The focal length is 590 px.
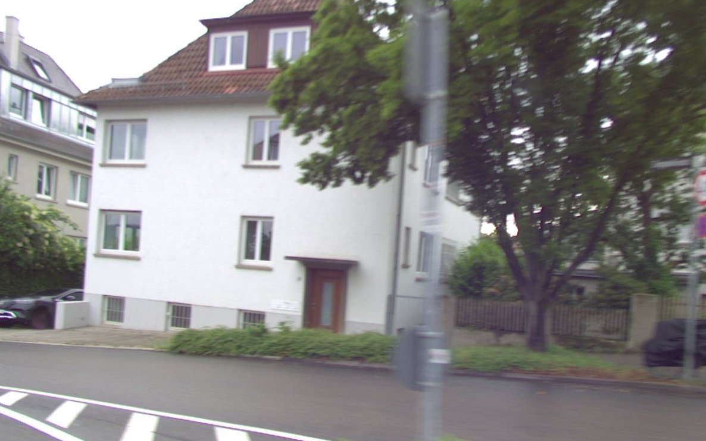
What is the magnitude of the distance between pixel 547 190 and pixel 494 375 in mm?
3342

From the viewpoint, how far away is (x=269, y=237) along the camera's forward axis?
20406mm

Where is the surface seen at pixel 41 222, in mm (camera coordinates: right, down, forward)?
(-11787, 132, 23524)

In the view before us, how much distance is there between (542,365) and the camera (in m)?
10.3

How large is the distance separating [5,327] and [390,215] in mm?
14272

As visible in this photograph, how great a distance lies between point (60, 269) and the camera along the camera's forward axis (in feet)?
78.3

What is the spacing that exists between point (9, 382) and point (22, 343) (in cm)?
884

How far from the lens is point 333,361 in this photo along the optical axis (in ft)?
40.9

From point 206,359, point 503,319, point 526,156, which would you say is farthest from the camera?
point 503,319

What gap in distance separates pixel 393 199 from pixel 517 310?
4.53m

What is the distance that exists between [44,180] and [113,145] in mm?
8544

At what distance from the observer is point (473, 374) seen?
1064 cm

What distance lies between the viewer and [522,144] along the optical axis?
10.7 metres

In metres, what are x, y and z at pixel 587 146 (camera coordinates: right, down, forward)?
(4.11, -1.25, 10.24)

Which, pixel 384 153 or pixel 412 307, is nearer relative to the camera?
pixel 384 153

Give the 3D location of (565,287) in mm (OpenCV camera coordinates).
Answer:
(4153, 1259, 11282)

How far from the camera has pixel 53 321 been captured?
68.3 ft

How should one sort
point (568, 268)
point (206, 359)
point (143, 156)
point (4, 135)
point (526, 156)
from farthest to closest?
point (4, 135)
point (143, 156)
point (206, 359)
point (568, 268)
point (526, 156)

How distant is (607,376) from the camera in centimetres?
955

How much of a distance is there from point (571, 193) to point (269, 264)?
942cm

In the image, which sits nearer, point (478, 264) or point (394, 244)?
point (394, 244)

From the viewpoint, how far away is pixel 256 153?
19531 mm

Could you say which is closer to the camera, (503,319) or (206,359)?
(206,359)
